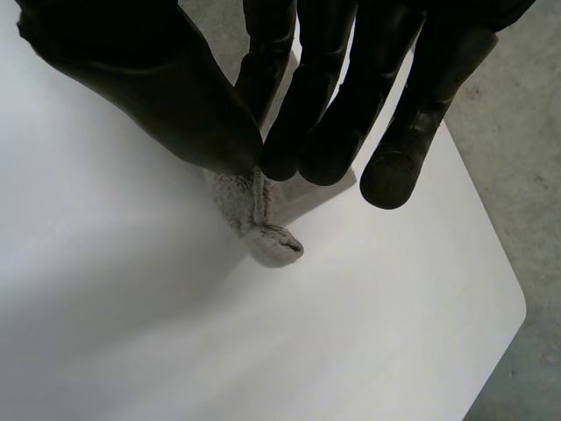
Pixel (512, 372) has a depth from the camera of 740 millimeters.
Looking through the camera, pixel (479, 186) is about 707 millimeters away.
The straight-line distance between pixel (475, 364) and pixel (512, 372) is 344 millimeters.
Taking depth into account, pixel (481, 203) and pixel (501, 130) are 149 millimeters apart.
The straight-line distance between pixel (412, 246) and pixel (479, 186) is 325 millimeters.
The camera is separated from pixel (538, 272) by 664 millimeters.
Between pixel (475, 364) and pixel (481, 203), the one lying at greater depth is pixel (481, 203).
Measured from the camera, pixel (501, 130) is 658 millimeters away.
